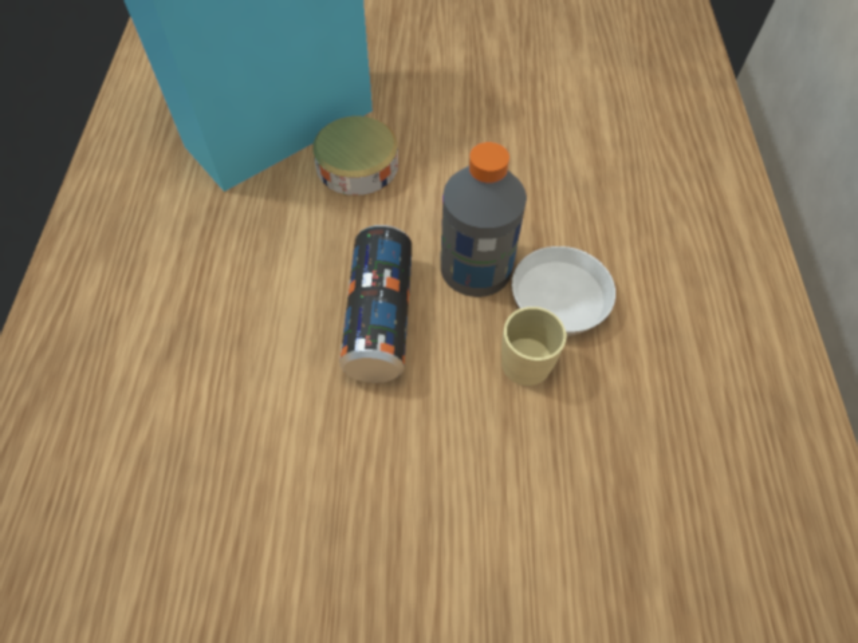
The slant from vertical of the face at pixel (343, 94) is 0°.
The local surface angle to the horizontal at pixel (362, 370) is 90°.
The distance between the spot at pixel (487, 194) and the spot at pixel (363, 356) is 6in.
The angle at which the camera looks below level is 59°.
